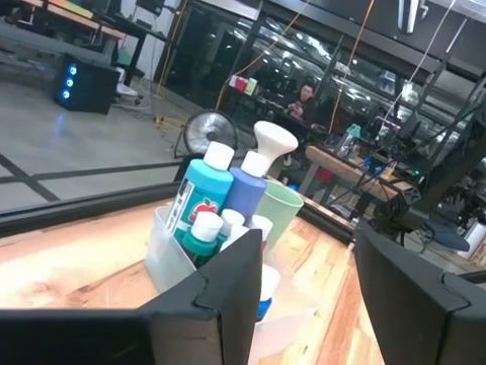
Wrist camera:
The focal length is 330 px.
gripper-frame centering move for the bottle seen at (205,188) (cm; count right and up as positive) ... -9.3, -6.2
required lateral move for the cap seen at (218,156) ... left
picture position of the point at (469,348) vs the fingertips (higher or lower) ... lower
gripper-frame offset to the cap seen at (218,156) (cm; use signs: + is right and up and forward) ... -8.0, -3.3, 23.5
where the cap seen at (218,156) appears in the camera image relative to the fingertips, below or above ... above
